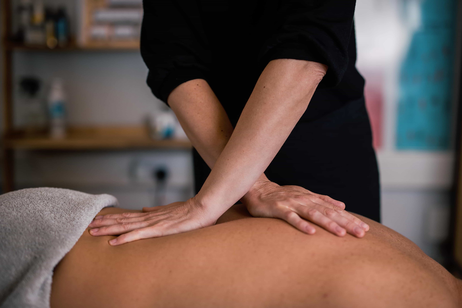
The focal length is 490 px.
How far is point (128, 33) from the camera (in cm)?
167.2
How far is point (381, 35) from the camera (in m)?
1.68
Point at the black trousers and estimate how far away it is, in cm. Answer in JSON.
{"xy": [327, 159], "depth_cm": 94.1}
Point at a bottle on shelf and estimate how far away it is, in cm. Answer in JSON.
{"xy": [57, 110], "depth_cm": 171.2}
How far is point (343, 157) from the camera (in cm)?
94.8
